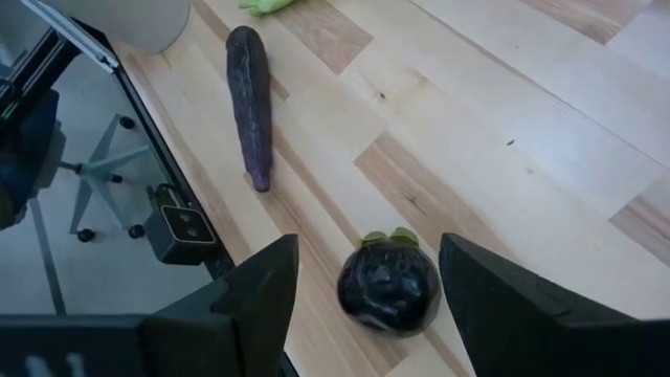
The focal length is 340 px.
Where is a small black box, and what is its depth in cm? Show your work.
Pixel: (180, 222)
Endpoints: (148, 240), (202, 214)
Apparent span = √((202 − 148)² + (240 − 214)²) = 60 px
True span ≈ 5.2 cm
Distance = focal length × true span ÷ apparent span = 340 × 5.2 ÷ 60 = 29.5 cm
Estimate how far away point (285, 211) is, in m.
0.303
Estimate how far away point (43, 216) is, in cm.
221.7
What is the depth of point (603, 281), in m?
0.199
